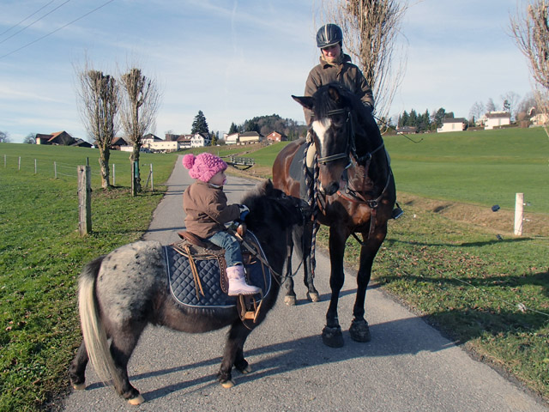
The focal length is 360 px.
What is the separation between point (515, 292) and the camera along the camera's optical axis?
18.6 ft

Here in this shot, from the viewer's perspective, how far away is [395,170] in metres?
37.1

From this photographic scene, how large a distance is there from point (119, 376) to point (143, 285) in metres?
0.81

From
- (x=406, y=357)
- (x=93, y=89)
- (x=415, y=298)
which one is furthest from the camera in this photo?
(x=93, y=89)

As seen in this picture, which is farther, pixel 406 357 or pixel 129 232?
pixel 129 232

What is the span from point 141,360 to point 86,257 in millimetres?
4336

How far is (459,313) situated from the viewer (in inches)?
188

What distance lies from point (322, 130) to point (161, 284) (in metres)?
1.96

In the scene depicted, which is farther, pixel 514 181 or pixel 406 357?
pixel 514 181

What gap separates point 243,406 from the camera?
3.01 meters

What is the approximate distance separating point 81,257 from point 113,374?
509 cm

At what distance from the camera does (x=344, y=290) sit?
5.73 m

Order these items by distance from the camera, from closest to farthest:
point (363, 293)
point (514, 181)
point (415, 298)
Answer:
point (363, 293), point (415, 298), point (514, 181)

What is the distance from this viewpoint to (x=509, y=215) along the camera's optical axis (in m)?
14.5

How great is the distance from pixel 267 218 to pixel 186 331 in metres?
1.24

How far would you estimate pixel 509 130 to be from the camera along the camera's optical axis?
7300 cm

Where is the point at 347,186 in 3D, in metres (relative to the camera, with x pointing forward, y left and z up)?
(4.25, -0.86, 0.23)

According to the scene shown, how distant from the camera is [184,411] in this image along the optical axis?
2924 mm

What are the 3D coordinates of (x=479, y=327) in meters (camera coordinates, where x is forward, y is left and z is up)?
(4.39, -2.49, -1.47)

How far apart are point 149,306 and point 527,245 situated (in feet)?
33.2

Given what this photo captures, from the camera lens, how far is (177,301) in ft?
9.56

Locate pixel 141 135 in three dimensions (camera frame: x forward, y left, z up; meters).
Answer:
(19.75, 7.27, 3.86)

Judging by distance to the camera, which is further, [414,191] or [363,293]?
[414,191]
